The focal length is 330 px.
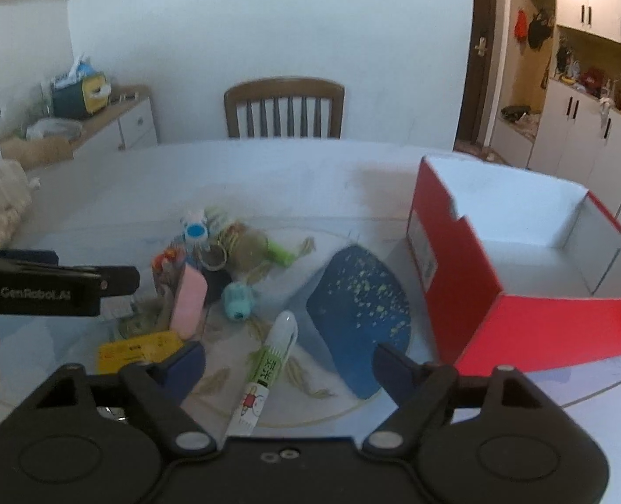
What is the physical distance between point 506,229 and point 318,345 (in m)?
0.30

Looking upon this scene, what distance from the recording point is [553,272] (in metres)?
0.35

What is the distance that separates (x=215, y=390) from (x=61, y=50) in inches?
55.96

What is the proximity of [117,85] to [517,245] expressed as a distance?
4.712 ft

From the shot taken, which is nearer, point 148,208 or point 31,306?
point 31,306

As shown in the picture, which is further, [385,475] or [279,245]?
[279,245]

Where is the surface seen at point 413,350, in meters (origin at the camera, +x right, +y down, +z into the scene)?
(0.093, 0.086, 0.271)

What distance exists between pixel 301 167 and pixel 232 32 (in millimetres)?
849

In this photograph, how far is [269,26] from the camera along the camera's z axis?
986mm

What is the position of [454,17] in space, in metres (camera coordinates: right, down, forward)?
(0.576, -0.928, 0.945)

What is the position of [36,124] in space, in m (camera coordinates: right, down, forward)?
(-0.736, -0.367, 0.603)

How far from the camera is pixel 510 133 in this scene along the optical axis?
2350 mm

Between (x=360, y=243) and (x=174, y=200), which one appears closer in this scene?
(x=360, y=243)

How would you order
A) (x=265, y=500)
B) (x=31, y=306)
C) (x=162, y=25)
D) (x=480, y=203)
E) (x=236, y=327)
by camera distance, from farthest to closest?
(x=162, y=25), (x=480, y=203), (x=236, y=327), (x=31, y=306), (x=265, y=500)

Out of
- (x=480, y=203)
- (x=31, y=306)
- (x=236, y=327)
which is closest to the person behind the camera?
(x=31, y=306)

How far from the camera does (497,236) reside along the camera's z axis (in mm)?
394

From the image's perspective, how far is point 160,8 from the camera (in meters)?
0.88

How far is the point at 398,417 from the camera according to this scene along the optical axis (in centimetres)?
6.5

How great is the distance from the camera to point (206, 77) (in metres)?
1.09

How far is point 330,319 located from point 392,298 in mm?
70

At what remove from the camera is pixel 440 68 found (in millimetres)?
1094

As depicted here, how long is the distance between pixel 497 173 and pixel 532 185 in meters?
0.06

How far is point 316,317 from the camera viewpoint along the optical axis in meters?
0.30
